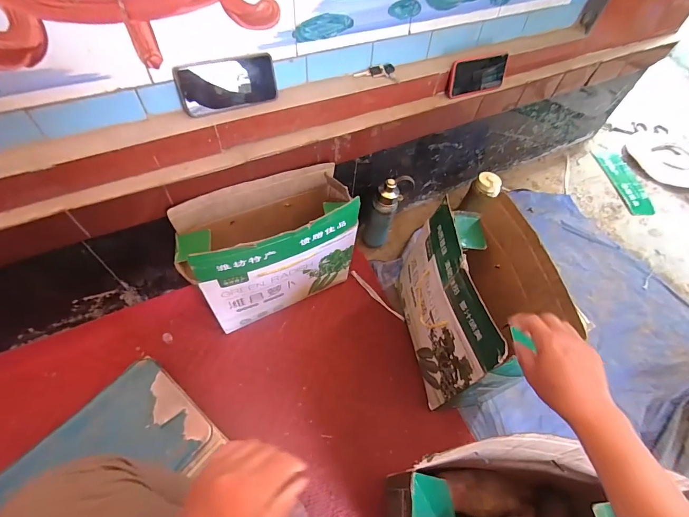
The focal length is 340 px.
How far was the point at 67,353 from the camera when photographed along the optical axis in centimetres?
77.9

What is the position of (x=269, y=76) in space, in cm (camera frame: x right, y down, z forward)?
(-13.2, -32.0, 60.1)

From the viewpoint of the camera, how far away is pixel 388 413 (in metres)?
0.771

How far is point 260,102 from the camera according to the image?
61.6 cm

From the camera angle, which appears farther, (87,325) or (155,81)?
(87,325)

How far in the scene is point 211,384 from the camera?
793mm

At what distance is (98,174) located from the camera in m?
0.552

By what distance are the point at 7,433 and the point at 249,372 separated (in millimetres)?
485

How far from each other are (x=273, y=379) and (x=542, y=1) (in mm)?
1050

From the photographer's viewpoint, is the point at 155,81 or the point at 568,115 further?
the point at 568,115

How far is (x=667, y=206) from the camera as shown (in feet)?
3.735

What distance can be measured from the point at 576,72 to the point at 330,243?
0.800 m

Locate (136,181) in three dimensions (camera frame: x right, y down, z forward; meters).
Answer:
(-0.361, -0.133, 0.593)

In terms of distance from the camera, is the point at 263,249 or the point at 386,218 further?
the point at 386,218

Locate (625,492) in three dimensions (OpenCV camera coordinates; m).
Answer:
(0.248, 0.207, 0.301)

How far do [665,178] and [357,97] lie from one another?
47.49 inches

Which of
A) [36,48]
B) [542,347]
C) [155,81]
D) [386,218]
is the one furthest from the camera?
[386,218]

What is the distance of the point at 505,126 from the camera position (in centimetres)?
101.4

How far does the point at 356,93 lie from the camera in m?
0.676

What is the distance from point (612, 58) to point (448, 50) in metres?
0.510

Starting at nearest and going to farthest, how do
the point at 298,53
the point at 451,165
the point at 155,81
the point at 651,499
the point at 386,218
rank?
the point at 651,499
the point at 155,81
the point at 298,53
the point at 386,218
the point at 451,165

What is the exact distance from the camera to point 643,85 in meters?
1.341

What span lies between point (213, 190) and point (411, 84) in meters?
0.458
